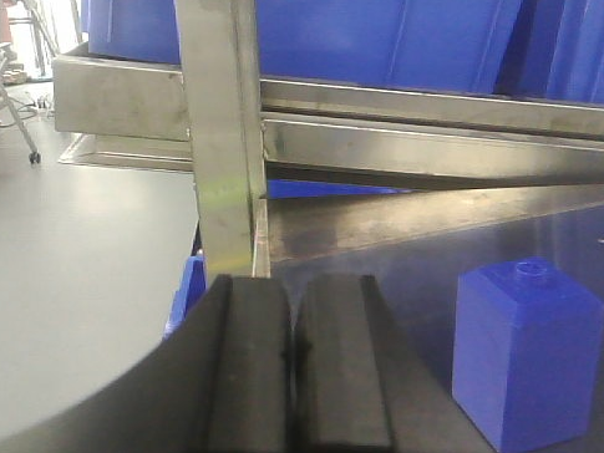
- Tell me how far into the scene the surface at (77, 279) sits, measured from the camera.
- about 78.8 inches
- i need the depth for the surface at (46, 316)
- about 71.2 inches
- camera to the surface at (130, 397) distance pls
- about 3.0 inches
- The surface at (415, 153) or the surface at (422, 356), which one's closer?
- the surface at (422, 356)
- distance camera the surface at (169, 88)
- about 21.8 inches
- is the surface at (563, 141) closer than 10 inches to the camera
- no
